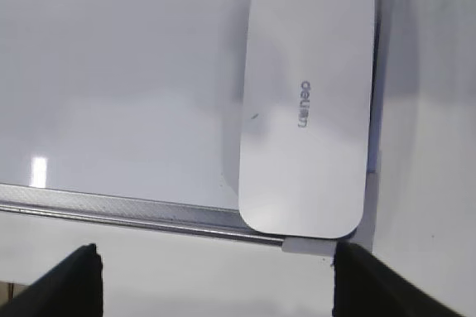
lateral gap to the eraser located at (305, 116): 4.8 cm to the right
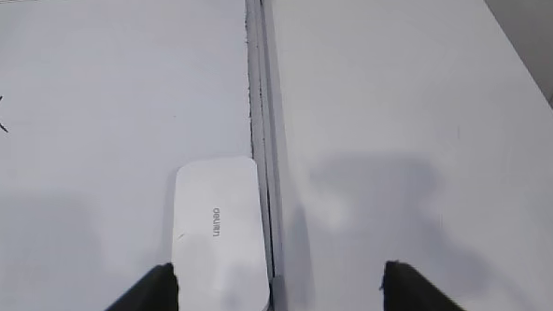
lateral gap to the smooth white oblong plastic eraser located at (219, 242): 3.6 cm to the left
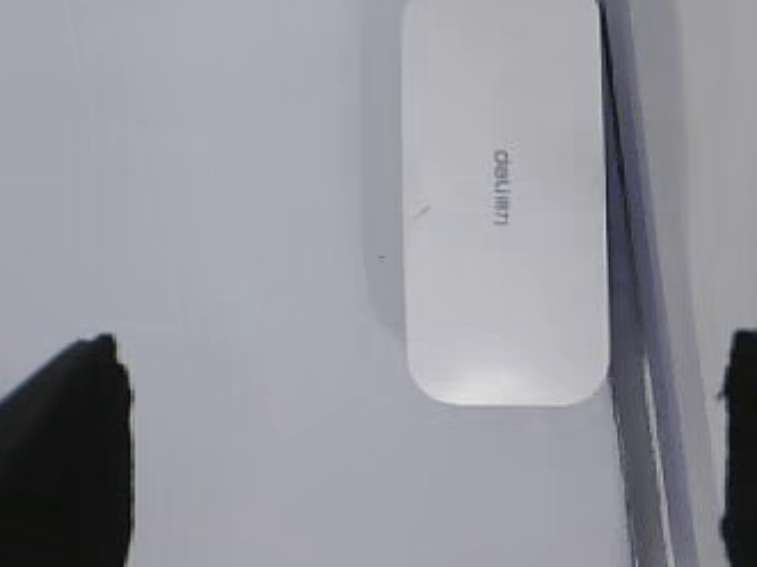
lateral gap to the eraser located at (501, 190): 2.9 cm to the right
